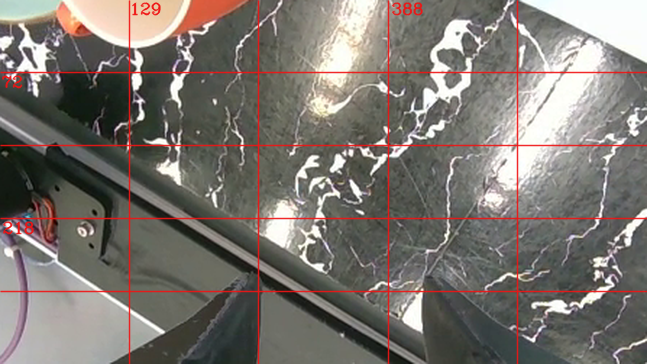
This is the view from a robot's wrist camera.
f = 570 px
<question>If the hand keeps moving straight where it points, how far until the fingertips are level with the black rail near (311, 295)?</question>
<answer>About 5.9 inches.</answer>
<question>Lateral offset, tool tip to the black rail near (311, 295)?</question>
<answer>0.9 inches left, roughly.</answer>
